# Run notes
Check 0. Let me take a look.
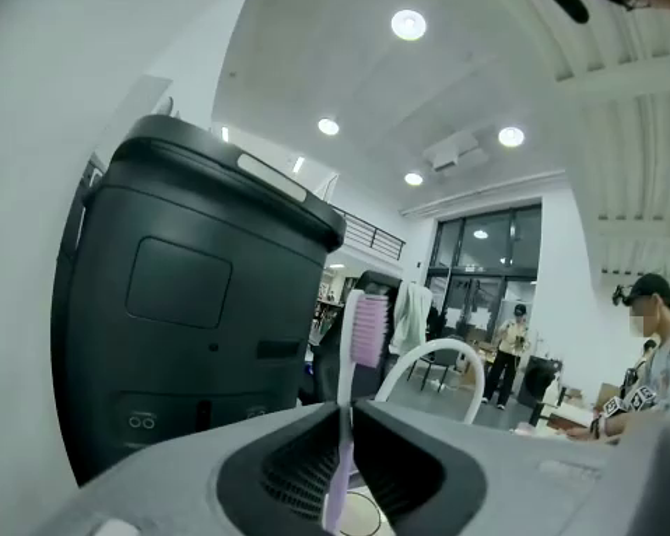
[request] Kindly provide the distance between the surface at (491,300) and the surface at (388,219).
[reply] About 14.2 ft apart.
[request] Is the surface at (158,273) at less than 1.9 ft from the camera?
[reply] Yes
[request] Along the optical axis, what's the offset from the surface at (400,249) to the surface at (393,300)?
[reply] Just about -22.4 ft.
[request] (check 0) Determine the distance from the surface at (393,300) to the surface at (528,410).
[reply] It's about 13.0 ft.
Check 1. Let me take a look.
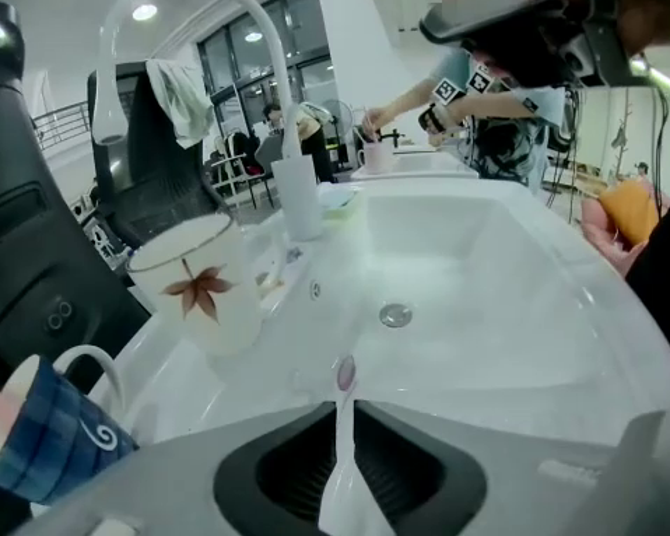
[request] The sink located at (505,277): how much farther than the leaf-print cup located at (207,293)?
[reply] Something like 0.6 ft.
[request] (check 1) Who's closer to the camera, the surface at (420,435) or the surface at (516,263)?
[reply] That's the surface at (420,435).
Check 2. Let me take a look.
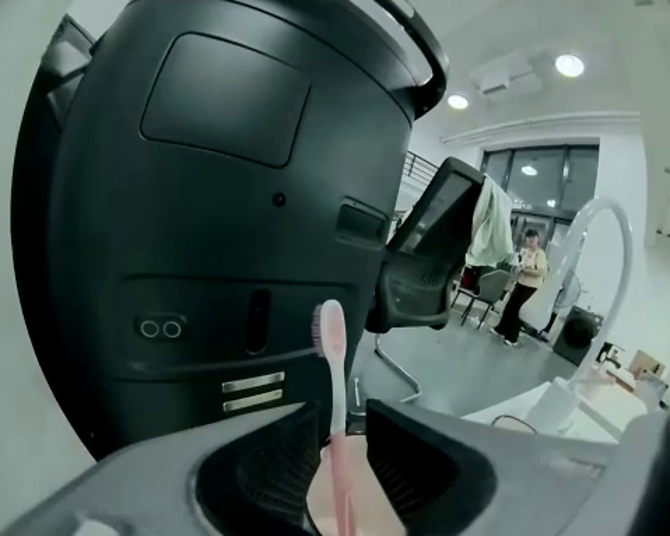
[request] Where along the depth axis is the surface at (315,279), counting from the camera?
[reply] Approximately 1.0 ft.
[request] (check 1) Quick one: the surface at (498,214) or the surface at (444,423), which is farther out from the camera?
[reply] The surface at (498,214) is farther.
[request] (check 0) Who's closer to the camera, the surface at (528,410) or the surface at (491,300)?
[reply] It's the surface at (528,410).
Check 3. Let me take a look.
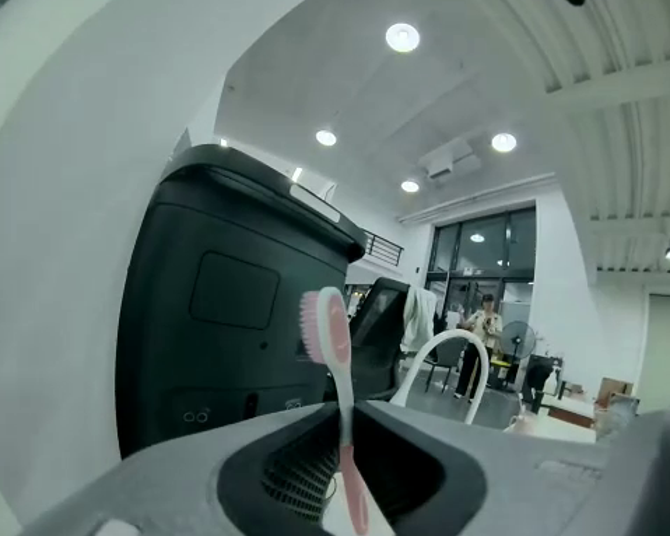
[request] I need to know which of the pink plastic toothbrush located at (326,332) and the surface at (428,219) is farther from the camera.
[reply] The surface at (428,219), I'd say.
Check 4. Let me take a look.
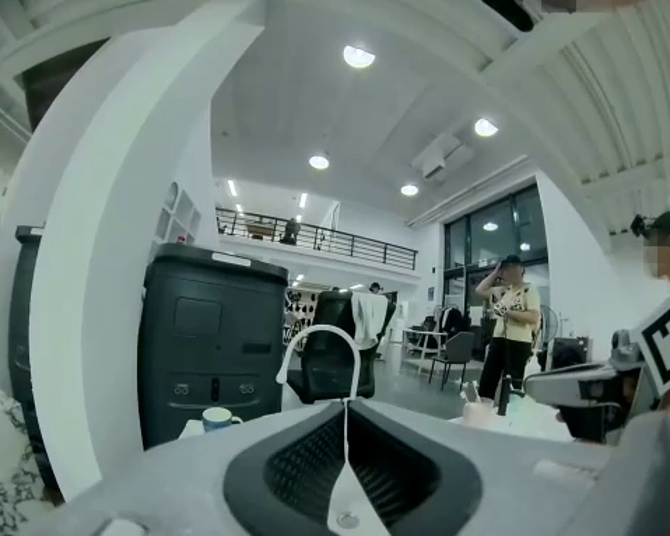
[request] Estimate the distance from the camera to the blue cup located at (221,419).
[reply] Roughly 1.3 ft from the viewpoint.
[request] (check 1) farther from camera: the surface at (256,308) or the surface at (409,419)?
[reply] The farther one is the surface at (256,308).
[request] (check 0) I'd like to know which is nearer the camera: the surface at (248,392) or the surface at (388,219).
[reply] The surface at (248,392) is closer to the camera.
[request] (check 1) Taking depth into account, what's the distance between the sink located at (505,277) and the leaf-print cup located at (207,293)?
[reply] Roughly 1.4 ft.
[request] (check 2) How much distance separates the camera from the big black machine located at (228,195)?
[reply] Approximately 0.7 ft.
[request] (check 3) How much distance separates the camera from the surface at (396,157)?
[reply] Roughly 17.9 ft from the viewpoint.
